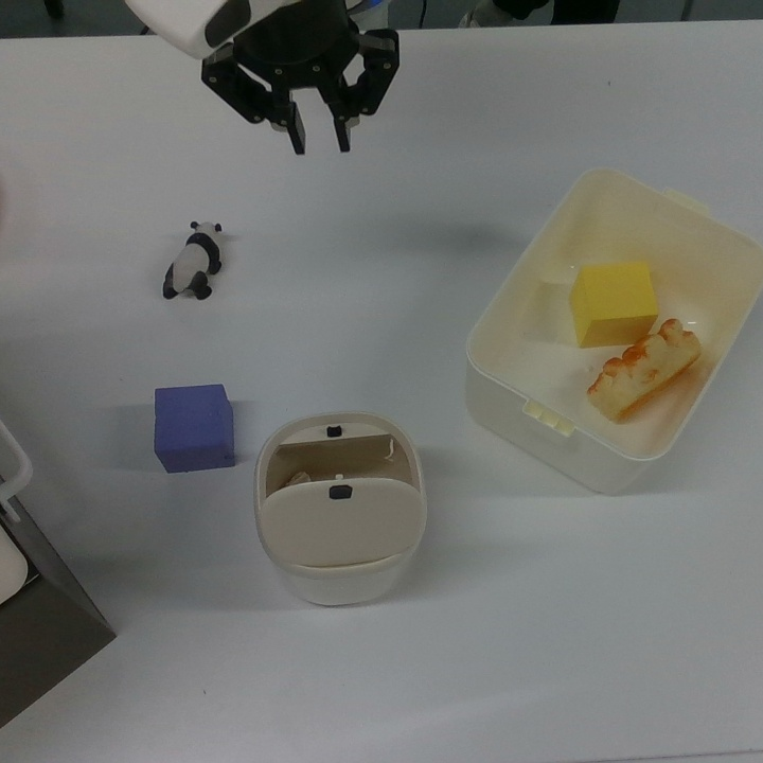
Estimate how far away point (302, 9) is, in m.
0.555
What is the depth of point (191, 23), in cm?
51.0
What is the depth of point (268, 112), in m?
0.684
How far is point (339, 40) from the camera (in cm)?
61.1
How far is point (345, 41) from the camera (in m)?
0.613
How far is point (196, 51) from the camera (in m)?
0.521
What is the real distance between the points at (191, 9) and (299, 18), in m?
0.075
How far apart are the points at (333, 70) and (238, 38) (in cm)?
7.2
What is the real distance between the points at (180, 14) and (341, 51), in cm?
13.7
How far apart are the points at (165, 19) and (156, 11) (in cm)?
0.8
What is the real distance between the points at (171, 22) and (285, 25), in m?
0.078
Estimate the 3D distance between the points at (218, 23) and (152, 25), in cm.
3.9
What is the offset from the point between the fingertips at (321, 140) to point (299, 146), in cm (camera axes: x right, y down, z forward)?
-1.6, 0.7, -1.0
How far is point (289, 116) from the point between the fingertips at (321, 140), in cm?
4.3
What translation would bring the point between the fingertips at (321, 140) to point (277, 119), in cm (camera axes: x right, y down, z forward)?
-2.9, -0.4, -4.3
